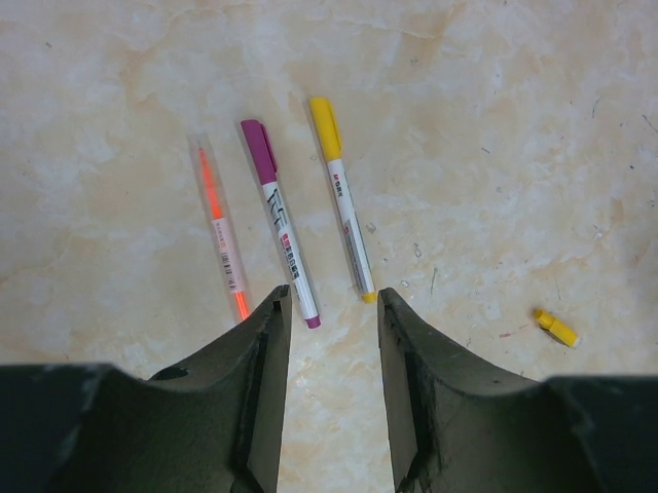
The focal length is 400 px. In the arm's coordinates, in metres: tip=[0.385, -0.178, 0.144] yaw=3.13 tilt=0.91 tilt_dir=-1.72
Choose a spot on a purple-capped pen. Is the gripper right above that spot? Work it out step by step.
Purple-capped pen: pixel (254, 130)
Going straight down, the gripper lands at: (308, 280)
Error right in the picture: about -0.035 m
Error up in the picture: about 0.095 m
Picture right, in the arm's axes = (cos(yaw), sin(yaw)) = (cos(3.13), sin(3.13)) = (-1.000, 0.012)
Picture up, in the arm's axes = (-sin(yaw), cos(yaw)) = (-0.012, -1.000)
Move = error right * picture right + error up * picture up = -0.035 * (-1.000, 0.012) + 0.095 * (-0.012, -1.000) = (0.034, -0.095) m
Goal = tip + move = (0.385, -0.178) + (0.034, -0.095) = (0.419, -0.273) m
Distance to move = sqrt(0.034^2 + (-0.095)^2) = 0.101 m
Lined up (within 0.02 m)? 0.101 >= 0.02, so no
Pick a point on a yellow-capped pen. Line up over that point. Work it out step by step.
Yellow-capped pen: pixel (321, 107)
Going straight down, the gripper lands at: (308, 280)
Error right in the picture: about 0.008 m
Error up in the picture: about 0.113 m
Picture right, in the arm's axes = (cos(yaw), sin(yaw)) = (cos(3.13), sin(3.13)) = (-1.000, 0.012)
Picture up, in the arm's axes = (-sin(yaw), cos(yaw)) = (-0.012, -1.000)
Move = error right * picture right + error up * picture up = 0.008 * (-1.000, 0.012) + 0.113 * (-0.012, -1.000) = (-0.009, -0.113) m
Goal = tip + move = (0.385, -0.178) + (-0.009, -0.113) = (0.376, -0.291) m
Distance to move = sqrt((-0.009)^2 + (-0.113)^2) = 0.113 m
Lined up before the move (within 0.02 m)? 0.113 >= 0.02, so no
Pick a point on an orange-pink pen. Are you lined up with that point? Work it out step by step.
Orange-pink pen: pixel (227, 245)
Going straight down, the gripper lands at: (308, 280)
Error right in the picture: about -0.052 m
Error up in the picture: about 0.022 m
Picture right, in the arm's axes = (cos(yaw), sin(yaw)) = (cos(3.13), sin(3.13)) = (-1.000, 0.012)
Picture up, in the arm's axes = (-sin(yaw), cos(yaw)) = (-0.012, -1.000)
Move = error right * picture right + error up * picture up = -0.052 * (-1.000, 0.012) + 0.022 * (-0.012, -1.000) = (0.052, -0.023) m
Goal = tip + move = (0.385, -0.178) + (0.052, -0.023) = (0.437, -0.201) m
Distance to move = sqrt(0.052^2 + (-0.023)^2) = 0.057 m
Lined up (within 0.02 m)? 0.057 >= 0.02, so no
